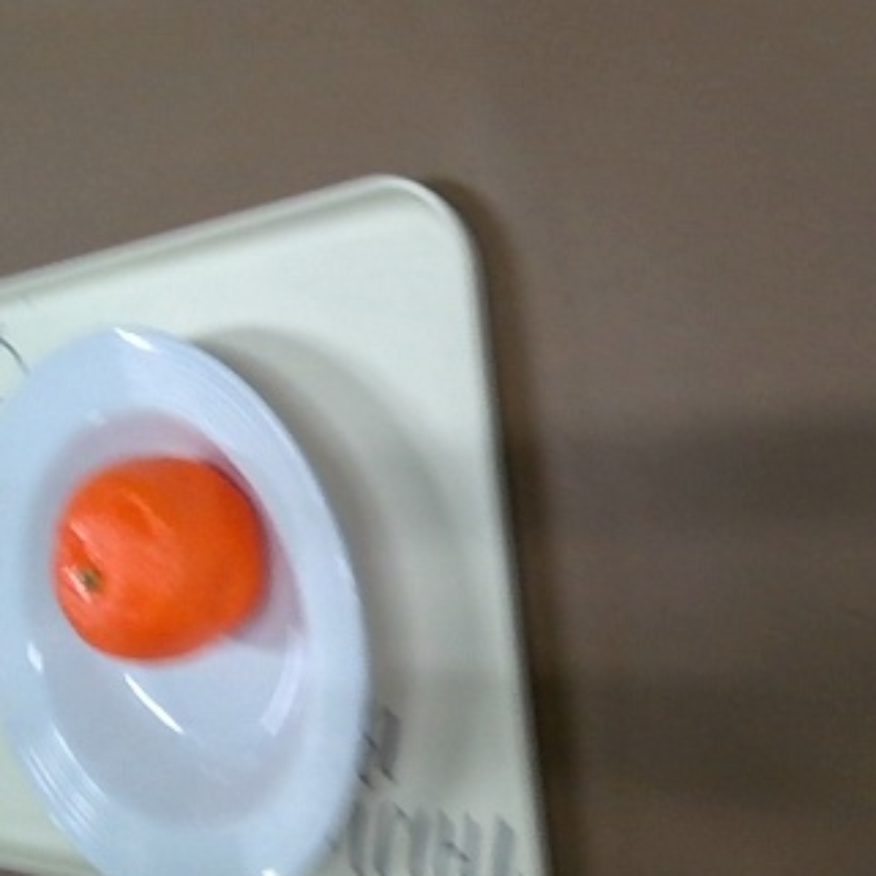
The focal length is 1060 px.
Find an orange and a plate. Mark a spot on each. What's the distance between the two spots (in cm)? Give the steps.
Orange: at (159, 544), depth ~ 36.1 cm
Plate: at (195, 776), depth ~ 44.5 cm
Offset in the image plane ~ 10.1 cm
Depth offset = 44.5 - 36.1 = 8.4 cm
Distance = sqrt(offset in the image plane**2 + depth offset**2) = sqrt(10.1**2 + 8.4**2) = 13.1 cm
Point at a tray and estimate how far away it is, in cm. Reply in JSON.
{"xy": [339, 298], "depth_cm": 37.4}
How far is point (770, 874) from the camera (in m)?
0.32
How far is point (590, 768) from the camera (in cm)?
34.7
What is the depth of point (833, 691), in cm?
30.2
